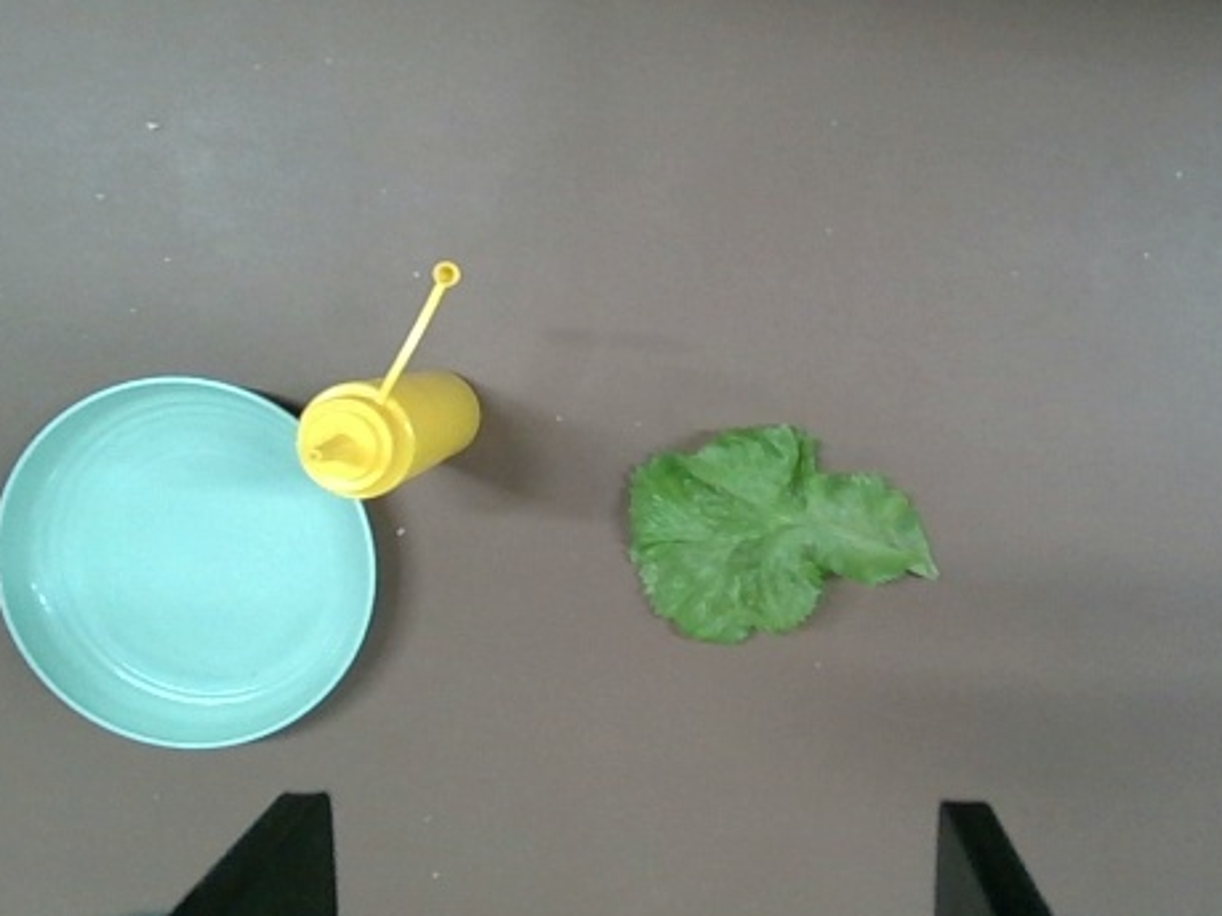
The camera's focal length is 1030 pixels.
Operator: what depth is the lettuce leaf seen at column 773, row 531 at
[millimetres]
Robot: 556 mm, roughly.
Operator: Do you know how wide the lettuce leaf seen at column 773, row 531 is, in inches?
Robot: Looks like 5.7 in.
